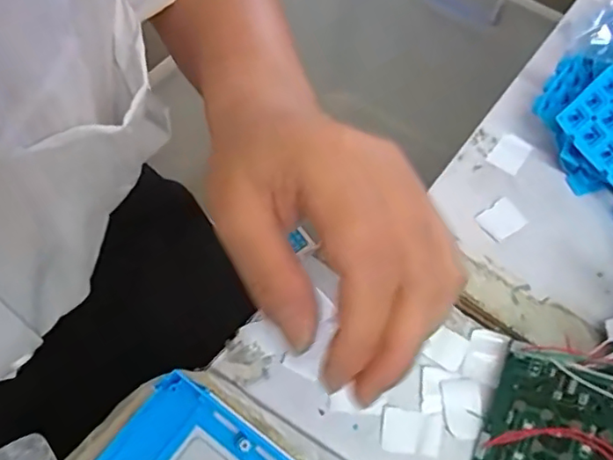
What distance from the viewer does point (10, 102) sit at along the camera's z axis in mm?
224

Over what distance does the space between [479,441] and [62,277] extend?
8.66 inches

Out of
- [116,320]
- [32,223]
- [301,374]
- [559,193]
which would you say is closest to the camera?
[32,223]

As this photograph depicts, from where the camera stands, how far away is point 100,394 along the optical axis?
0.43 m

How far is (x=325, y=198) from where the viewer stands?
0.19m

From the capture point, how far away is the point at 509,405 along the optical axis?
0.29 metres

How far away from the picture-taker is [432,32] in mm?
1129

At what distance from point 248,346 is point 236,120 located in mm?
128

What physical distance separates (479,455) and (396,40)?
102.9cm

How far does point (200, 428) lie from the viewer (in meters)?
0.27

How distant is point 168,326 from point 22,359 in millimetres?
177

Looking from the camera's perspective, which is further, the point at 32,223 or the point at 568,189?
the point at 568,189

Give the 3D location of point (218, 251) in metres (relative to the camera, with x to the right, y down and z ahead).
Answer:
(-0.068, 0.016, 0.455)

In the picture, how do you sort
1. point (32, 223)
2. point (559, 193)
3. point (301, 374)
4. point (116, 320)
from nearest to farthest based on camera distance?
point (32, 223), point (301, 374), point (559, 193), point (116, 320)

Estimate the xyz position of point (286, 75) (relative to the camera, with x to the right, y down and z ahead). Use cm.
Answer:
(-0.9, -7.5, 27.5)

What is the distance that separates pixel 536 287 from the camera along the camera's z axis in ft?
1.08

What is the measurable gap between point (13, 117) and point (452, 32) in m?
1.02

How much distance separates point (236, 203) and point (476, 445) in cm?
18.2

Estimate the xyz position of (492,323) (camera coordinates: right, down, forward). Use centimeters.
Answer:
(10.4, 5.1, 32.1)

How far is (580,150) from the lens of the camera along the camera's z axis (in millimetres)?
339

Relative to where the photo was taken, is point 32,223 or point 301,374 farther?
point 301,374

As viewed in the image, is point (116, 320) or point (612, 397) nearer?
point (612, 397)

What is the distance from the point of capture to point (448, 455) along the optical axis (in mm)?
296
